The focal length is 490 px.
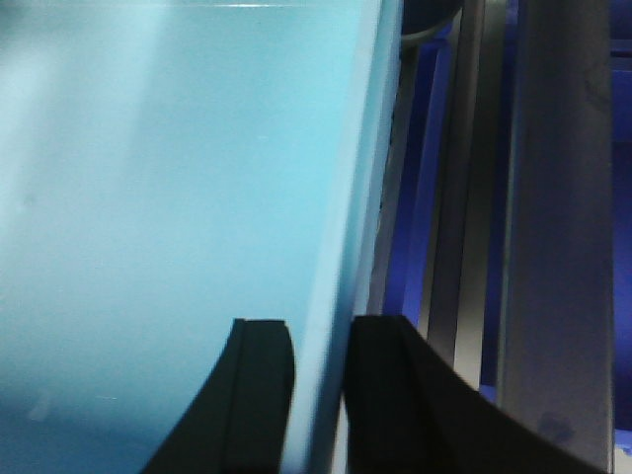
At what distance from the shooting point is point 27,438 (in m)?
0.208

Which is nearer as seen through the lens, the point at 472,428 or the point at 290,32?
the point at 472,428

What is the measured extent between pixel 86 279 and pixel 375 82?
0.155 metres

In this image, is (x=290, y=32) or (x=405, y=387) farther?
(x=290, y=32)

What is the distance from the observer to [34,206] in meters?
0.230

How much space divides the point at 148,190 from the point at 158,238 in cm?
2.3

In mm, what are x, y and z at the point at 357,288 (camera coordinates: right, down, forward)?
(12, 19, 136)

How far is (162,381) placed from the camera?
0.211m

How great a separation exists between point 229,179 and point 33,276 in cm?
10.0

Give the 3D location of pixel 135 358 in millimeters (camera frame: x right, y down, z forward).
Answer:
(-77, 59, 211)

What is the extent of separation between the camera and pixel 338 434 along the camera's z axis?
11.8cm

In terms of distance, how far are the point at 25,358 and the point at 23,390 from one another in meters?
0.013

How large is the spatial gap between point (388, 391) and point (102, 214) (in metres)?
0.177

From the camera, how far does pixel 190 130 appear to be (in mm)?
224

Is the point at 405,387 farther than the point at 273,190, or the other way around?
the point at 273,190

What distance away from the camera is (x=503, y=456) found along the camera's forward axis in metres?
0.063

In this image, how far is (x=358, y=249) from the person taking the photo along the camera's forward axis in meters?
0.135

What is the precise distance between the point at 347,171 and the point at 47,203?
0.162 m

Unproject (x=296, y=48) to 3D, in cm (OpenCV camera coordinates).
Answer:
(-0.9, -8.0, 22.7)

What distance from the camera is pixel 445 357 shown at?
1.041ft

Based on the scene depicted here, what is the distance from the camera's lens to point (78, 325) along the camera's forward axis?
8.48 inches
